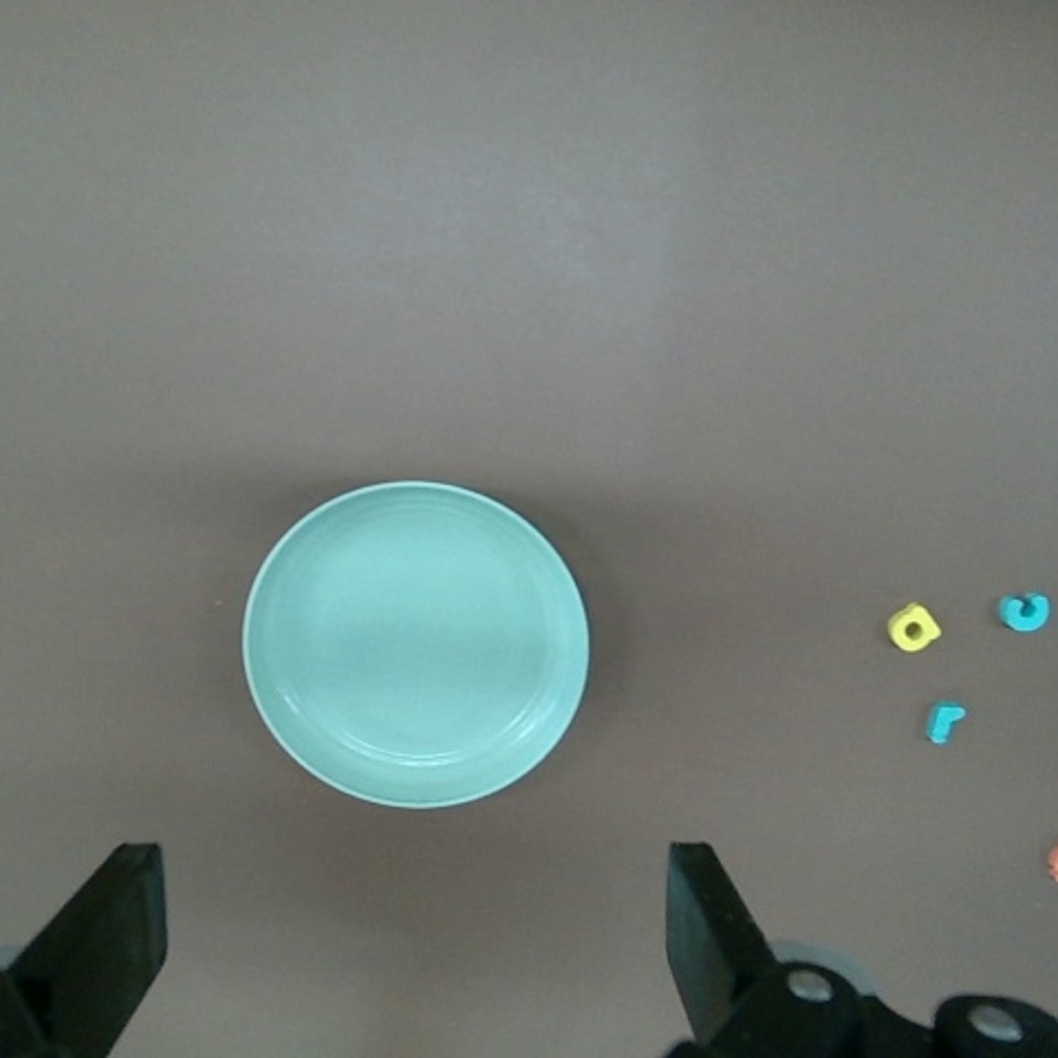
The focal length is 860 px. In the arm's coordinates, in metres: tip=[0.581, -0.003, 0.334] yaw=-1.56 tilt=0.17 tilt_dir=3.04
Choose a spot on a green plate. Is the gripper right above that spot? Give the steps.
Green plate: at (415, 644)
Going straight down, the gripper lands at: (463, 504)
Offset right in the picture ≈ -0.031 m
Offset up in the picture ≈ -0.088 m
Picture right, in the arm's axes = (cos(yaw), sin(yaw)) = (cos(-1.56), sin(-1.56)) = (0.011, -1.000)
Picture up, in the arm's axes = (-sin(yaw), cos(yaw)) = (1.000, 0.011)
Move = offset right * picture right + offset up * picture up = -0.031 * (0.011, -1.000) + (-0.088) * (1.000, 0.011) = (-0.088, 0.030) m
Target = tip + move = (0.581, -0.003) + (-0.088, 0.030) = (0.493, 0.027) m
Distance to move = sqrt((-0.088)^2 + 0.030^2) = 0.093 m
Lined up (within 0.02 m)? 0.093 >= 0.02, so no
